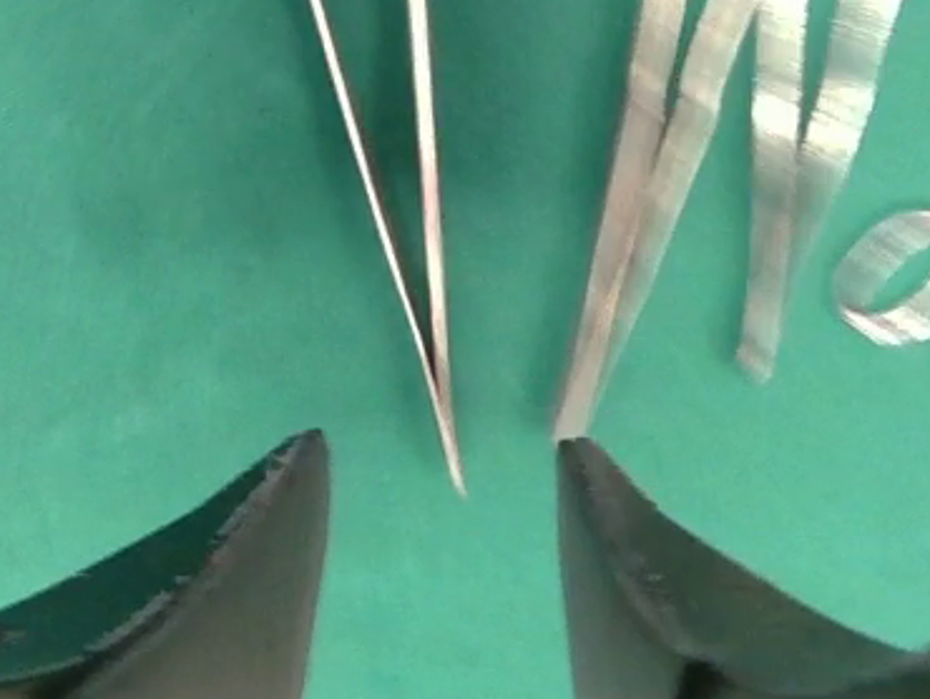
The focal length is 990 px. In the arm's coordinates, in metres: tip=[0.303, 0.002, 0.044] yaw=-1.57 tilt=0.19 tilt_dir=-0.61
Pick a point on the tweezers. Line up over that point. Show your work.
Tweezers: pixel (431, 340)
Spot straight below the gripper: (433, 306)
Gap right in the image ≈ -0.001 m
Gap up in the image ≈ -0.008 m
Image right, in the arm's axes = (cos(yaw), sin(yaw)) = (cos(-1.57), sin(-1.57)) = (0.001, -1.000)
Image up, in the arm's axes = (-sin(yaw), cos(yaw)) = (1.000, 0.001)
Move = gap right * image right + gap up * image up = -0.001 * (0.001, -1.000) + (-0.008) * (1.000, 0.001) = (-0.008, 0.001) m
Goal = tip + move = (0.303, 0.002) + (-0.008, 0.001) = (0.295, 0.003) m
Length of the move = sqrt((-0.008)^2 + 0.001^2) = 0.008 m
Lined up before the move (within 0.02 m)? 0.008 < 0.02, so yes
